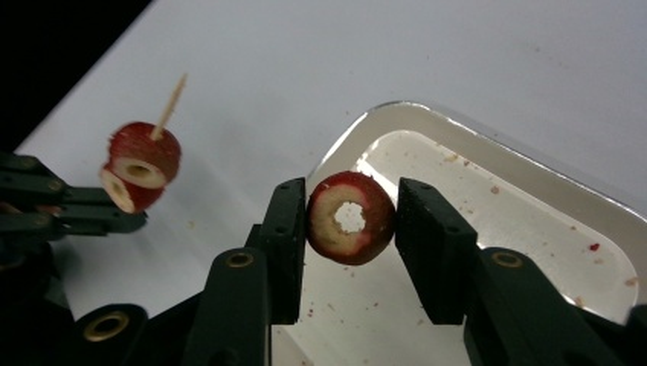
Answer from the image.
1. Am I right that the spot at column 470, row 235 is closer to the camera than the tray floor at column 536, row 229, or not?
Yep
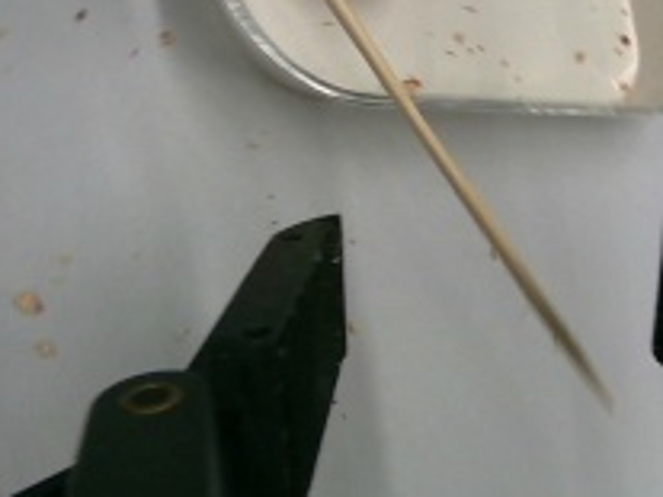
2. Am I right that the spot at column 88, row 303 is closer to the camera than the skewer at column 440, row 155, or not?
Yep
